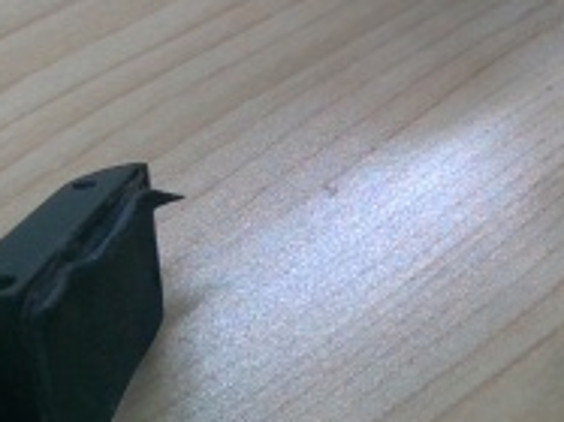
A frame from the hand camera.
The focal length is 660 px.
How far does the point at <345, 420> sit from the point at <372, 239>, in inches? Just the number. 1.3
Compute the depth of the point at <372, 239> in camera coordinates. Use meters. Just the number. 0.117
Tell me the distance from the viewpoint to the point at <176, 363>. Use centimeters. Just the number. 10.7
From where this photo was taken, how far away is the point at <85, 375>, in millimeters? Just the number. 77
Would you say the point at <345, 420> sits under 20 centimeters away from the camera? Yes.
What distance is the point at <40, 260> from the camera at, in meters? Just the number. 0.072
